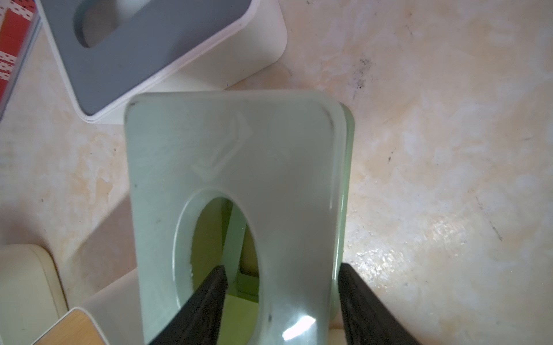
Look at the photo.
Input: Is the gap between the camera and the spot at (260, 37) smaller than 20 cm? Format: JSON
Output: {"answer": true}
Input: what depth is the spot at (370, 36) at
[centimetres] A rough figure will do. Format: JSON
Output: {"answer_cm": 15}
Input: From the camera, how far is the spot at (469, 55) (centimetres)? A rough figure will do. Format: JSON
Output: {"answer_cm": 13}
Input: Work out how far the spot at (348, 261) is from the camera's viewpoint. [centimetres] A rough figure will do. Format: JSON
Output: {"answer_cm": 18}
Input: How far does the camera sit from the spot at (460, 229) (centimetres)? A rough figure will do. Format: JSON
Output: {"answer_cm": 15}
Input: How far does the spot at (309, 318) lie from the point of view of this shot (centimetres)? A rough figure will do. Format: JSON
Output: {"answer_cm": 9}
